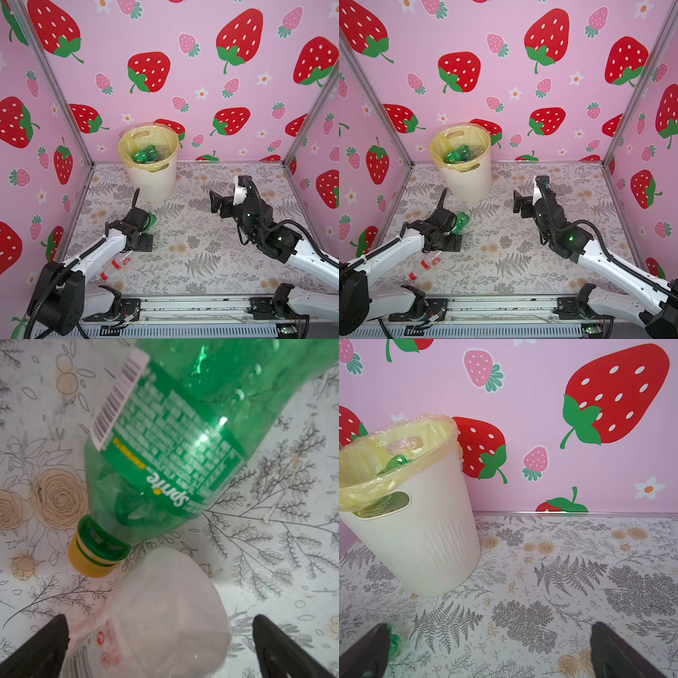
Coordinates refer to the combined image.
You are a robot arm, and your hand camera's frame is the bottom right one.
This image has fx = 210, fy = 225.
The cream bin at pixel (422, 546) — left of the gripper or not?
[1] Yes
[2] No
[1] Yes

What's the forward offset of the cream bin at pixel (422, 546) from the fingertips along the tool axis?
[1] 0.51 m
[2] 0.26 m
[2] 0.26 m

